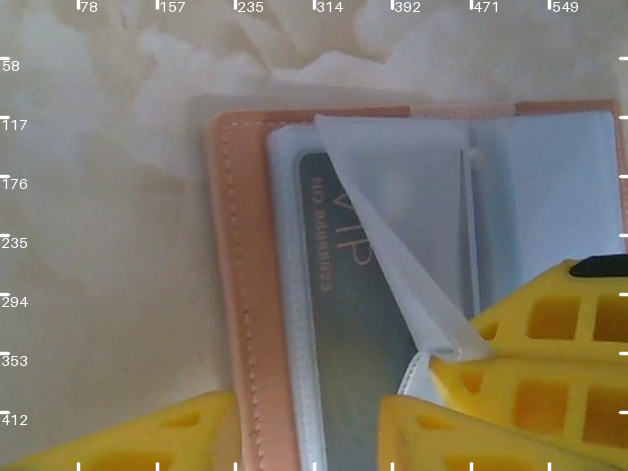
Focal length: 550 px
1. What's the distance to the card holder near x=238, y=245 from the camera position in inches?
4.7
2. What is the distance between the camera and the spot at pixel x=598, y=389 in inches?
3.8
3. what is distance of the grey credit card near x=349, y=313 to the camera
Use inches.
4.9
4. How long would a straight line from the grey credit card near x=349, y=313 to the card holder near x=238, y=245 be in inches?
1.2
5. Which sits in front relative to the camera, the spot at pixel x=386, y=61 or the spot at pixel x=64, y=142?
spot at pixel x=64, y=142
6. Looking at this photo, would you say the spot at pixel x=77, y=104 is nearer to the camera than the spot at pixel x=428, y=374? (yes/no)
yes
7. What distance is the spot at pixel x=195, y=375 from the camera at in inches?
4.6
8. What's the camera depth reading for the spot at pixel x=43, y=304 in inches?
4.0
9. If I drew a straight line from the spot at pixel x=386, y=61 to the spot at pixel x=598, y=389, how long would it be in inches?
3.6
